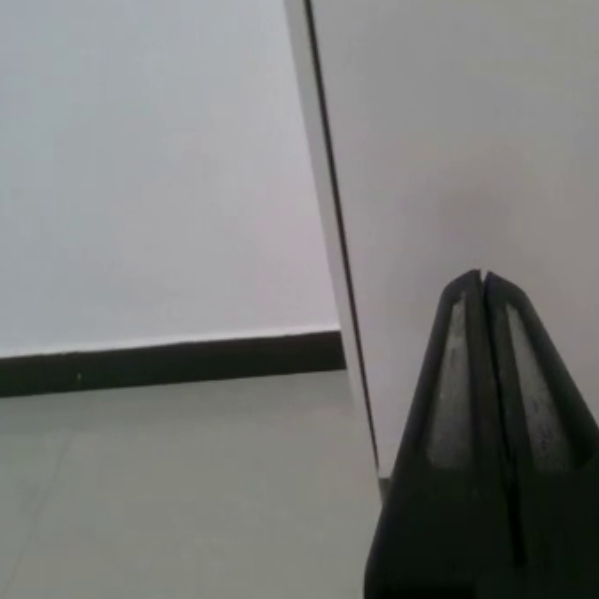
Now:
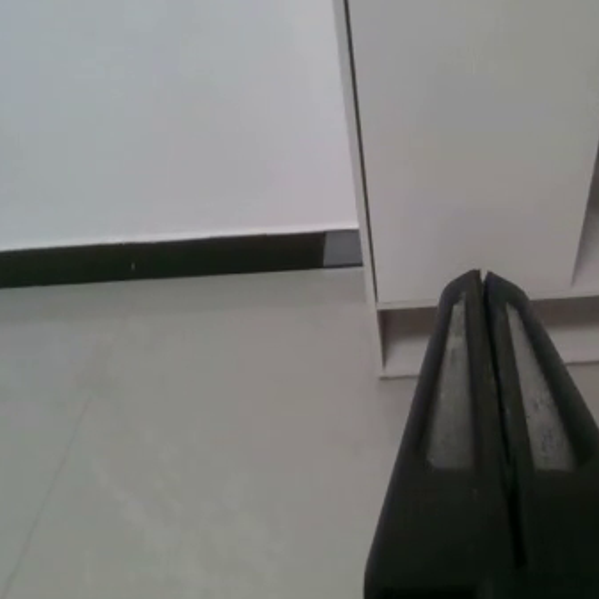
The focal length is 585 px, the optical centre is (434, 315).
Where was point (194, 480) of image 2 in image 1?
out of view
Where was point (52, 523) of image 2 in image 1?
out of view
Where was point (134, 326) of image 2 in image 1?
[78, 457]
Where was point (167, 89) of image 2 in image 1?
[105, 181]
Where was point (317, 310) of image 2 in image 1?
[303, 435]
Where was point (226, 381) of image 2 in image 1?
[187, 542]
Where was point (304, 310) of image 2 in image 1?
[288, 435]
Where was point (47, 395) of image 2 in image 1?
out of view
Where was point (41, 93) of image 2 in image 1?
out of view
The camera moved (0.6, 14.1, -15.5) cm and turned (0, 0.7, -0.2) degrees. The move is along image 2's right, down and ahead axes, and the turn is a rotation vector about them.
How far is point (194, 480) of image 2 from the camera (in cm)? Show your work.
Match in image 1: out of view, so can't triangulate
Depth ≈ 62.2 cm
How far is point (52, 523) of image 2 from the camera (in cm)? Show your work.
Match in image 1: out of view, so can't triangulate
Depth ≈ 59.0 cm
